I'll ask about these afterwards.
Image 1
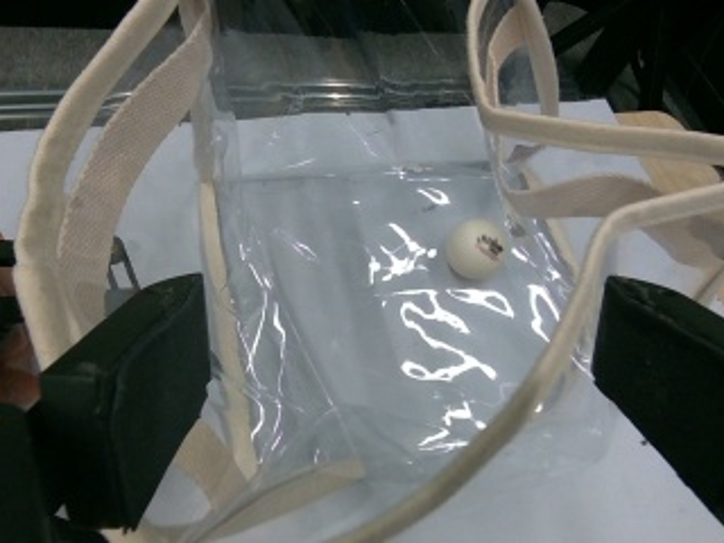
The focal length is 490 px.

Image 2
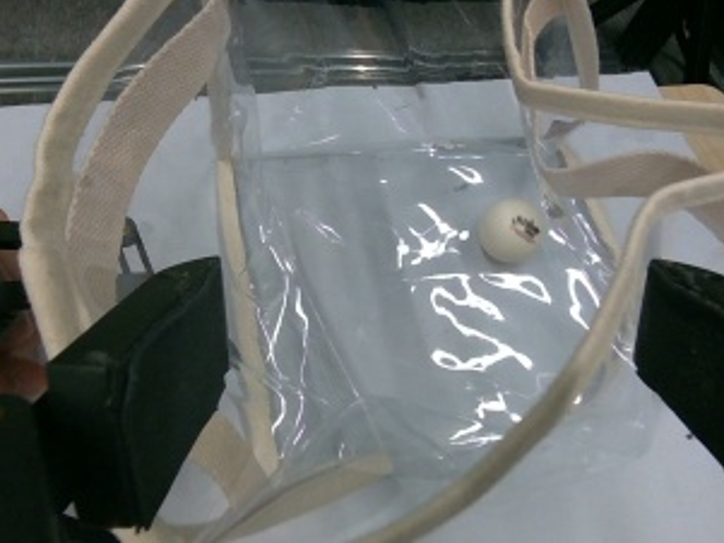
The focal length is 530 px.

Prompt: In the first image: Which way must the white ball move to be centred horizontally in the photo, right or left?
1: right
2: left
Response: 2

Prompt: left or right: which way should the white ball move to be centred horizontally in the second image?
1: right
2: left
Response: 2

